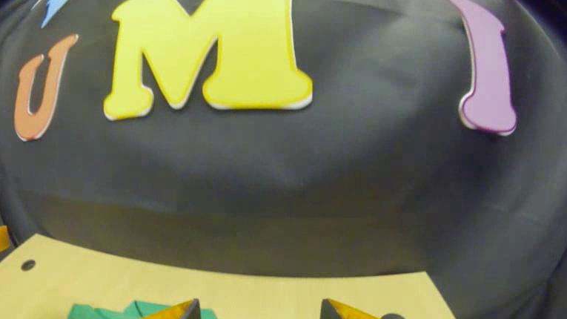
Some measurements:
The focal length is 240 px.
What's the depth of the surface at [154, 125] in this frame?
Options: 70.2 cm | 31.7 cm | 47.1 cm
-> 31.7 cm
What's the depth of the surface at [253, 245] in this frame?
Options: 18.6 cm | 37.5 cm
-> 37.5 cm
What's the depth of the surface at [443, 210] in this frame?
Options: 33.7 cm | 135.9 cm | 272.9 cm | 67.7 cm
-> 33.7 cm
What's the depth of the surface at [330, 151] in this frame?
Options: 49.8 cm | 30.9 cm | 19.2 cm | 80.3 cm
-> 30.9 cm
What's the depth of the surface at [90, 145] in this frame?
Options: 11.8 cm | 32.5 cm | 7.1 cm | 19.6 cm
-> 32.5 cm
What's the depth of the surface at [82, 119] in this frame?
Options: 16.1 cm | 31.7 cm | 62.3 cm
-> 31.7 cm
Can you tell how far the surface at [190, 137] is from the camera?
Options: 31.7 cm | 17.8 cm
-> 31.7 cm
